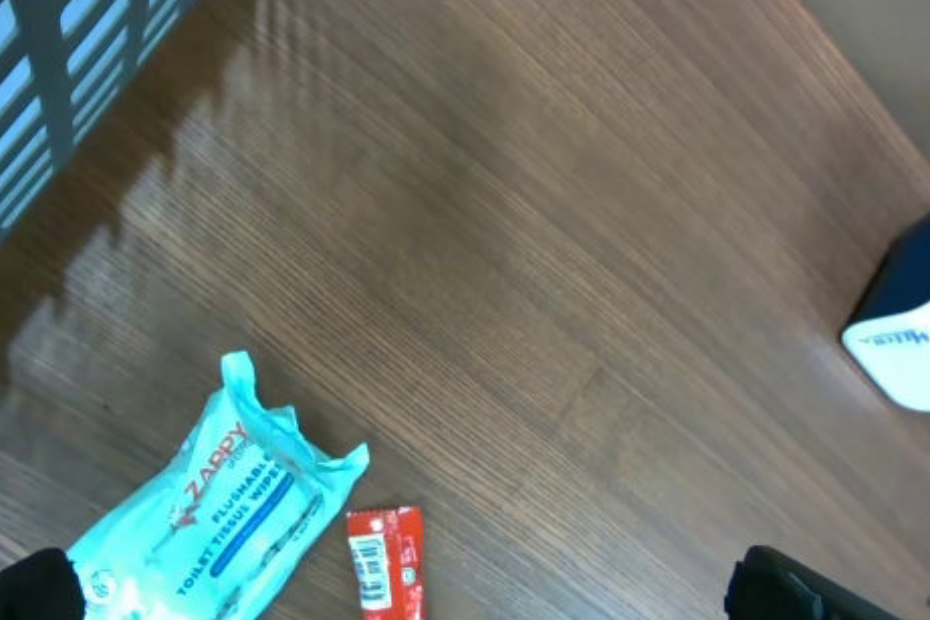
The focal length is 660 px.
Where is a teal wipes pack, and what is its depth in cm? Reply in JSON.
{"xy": [186, 562], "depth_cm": 24.5}
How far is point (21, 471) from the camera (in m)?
0.254
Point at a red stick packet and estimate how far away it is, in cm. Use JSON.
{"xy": [388, 532], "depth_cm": 30.2}
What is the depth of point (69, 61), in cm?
15.5
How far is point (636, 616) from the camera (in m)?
0.353
